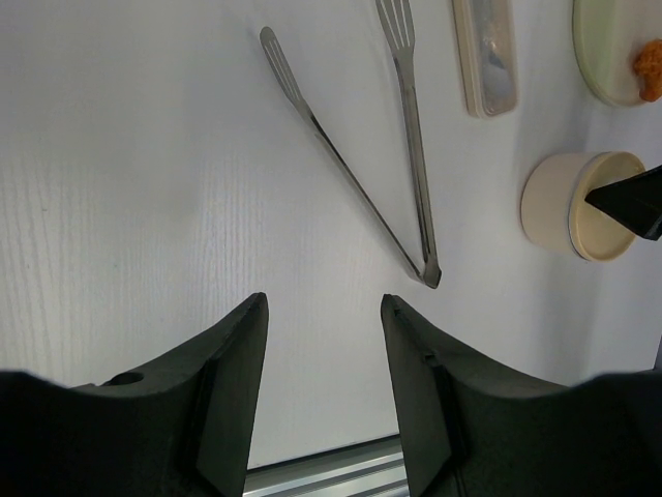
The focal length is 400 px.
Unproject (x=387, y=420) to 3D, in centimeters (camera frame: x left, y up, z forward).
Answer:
(-5.9, -18.2, 43.4)

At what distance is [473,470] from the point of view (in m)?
0.07

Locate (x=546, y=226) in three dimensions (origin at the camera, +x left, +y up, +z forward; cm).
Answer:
(-22.5, 2.7, 42.1)

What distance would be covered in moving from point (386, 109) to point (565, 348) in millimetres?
422

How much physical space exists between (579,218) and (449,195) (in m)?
0.13

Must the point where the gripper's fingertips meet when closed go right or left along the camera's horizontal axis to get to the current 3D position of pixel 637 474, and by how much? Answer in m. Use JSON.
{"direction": "right", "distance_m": 0.027}

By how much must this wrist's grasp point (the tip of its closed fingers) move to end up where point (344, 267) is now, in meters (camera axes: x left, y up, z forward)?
(-0.013, 0.005, 0.222)

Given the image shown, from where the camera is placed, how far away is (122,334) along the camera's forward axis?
0.980ft

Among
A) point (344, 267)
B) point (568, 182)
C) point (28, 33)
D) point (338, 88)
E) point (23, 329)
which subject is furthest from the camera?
point (568, 182)

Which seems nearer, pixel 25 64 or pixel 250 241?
pixel 25 64

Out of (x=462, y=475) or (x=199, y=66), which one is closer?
(x=462, y=475)

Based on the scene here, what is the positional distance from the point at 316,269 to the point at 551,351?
0.38 meters

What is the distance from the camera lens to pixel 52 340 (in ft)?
0.92

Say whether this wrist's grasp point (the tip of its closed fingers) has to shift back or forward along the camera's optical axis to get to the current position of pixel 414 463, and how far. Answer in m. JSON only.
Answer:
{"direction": "back", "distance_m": 0.047}

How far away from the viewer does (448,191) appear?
406mm

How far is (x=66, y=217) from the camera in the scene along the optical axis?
26.9 centimetres

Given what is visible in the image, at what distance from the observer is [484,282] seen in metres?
0.46

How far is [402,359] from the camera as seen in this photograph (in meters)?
0.11

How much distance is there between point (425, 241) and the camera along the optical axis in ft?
1.32

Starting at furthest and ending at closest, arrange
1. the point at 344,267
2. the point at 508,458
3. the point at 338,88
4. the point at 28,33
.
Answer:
the point at 344,267 → the point at 338,88 → the point at 28,33 → the point at 508,458

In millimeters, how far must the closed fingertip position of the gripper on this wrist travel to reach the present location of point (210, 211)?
191

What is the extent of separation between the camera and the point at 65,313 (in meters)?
0.28

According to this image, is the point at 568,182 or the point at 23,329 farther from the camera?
the point at 568,182

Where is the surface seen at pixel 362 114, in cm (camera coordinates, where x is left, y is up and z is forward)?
(-2.6, 11.9, 34.8)

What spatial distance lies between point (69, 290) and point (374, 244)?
0.25 meters

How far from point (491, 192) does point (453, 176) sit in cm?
5.7

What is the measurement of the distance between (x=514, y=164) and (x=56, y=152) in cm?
42.0
